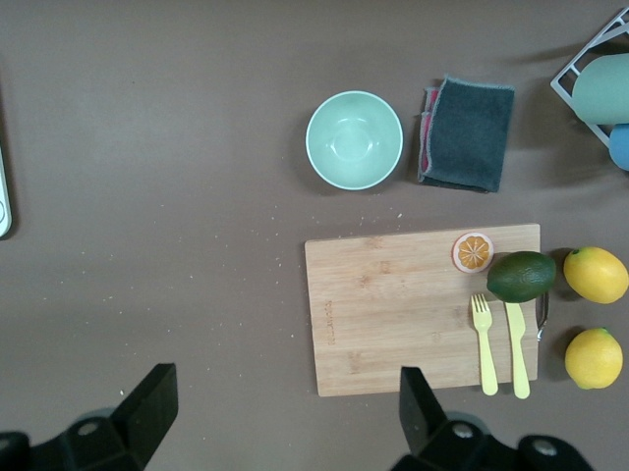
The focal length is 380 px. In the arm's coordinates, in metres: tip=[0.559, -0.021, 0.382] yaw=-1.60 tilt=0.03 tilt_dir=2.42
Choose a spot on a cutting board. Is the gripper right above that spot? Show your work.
Cutting board: pixel (389, 294)
Going straight down, the gripper lands at: (311, 243)
Offset right in the picture ≈ 0.110 m
Offset up in the picture ≈ -0.076 m
Picture right, in the arm's axes = (cos(yaw), sin(yaw)) = (cos(-1.60), sin(-1.60)) = (-0.029, -1.000)
Picture up, in the arm's axes = (-sin(yaw), cos(yaw)) = (1.000, -0.029)
Move = offset right * picture right + offset up * picture up = 0.110 * (-0.029, -1.000) + (-0.076) * (1.000, -0.029) = (-0.079, -0.108) m
Target = tip + move = (0.559, -0.021) + (-0.079, -0.108) = (0.480, -0.129) m
Length of the move = sqrt((-0.079)^2 + (-0.108)^2) = 0.134 m
Lined up (within 0.02 m)? 0.134 >= 0.02, so no
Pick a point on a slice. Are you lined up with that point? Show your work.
Slice: pixel (473, 250)
Going straight down, the gripper lands at: (311, 243)
Offset right in the picture ≈ 0.224 m
Offset up in the picture ≈ -0.012 m
Picture right, in the arm's axes = (cos(yaw), sin(yaw)) = (cos(-1.60), sin(-1.60)) = (-0.029, -1.000)
Picture up, in the arm's axes = (-sin(yaw), cos(yaw)) = (1.000, -0.029)
Move = offset right * picture right + offset up * picture up = 0.224 * (-0.029, -1.000) + (-0.012) * (1.000, -0.029) = (-0.018, -0.224) m
Target = tip + move = (0.559, -0.021) + (-0.018, -0.224) = (0.541, -0.245) m
Length of the move = sqrt((-0.018)^2 + (-0.224)^2) = 0.225 m
Lined up (within 0.02 m)? 0.225 >= 0.02, so no
